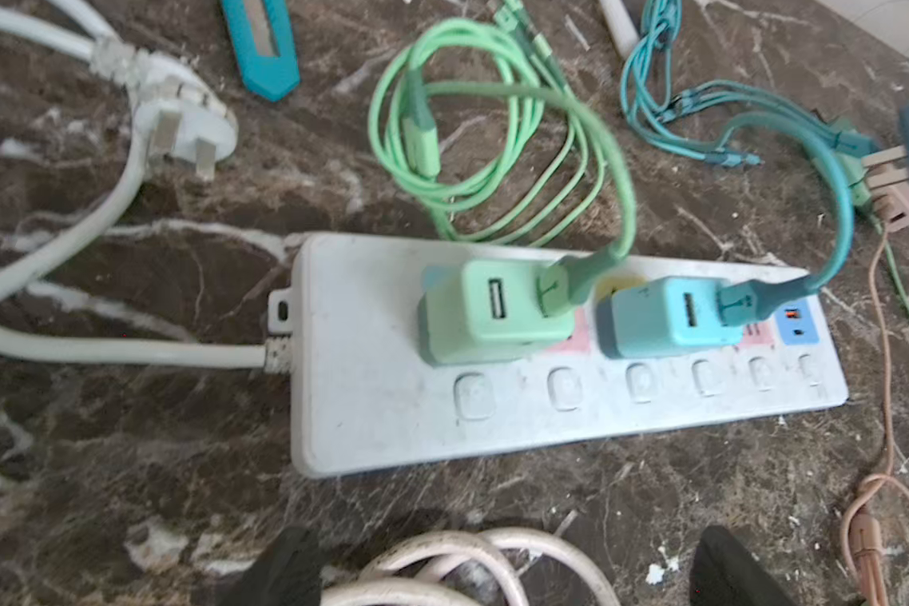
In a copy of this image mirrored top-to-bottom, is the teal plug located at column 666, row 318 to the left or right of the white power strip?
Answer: Right
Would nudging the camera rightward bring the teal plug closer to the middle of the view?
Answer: Yes
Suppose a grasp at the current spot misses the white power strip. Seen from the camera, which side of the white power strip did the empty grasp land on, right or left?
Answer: Right
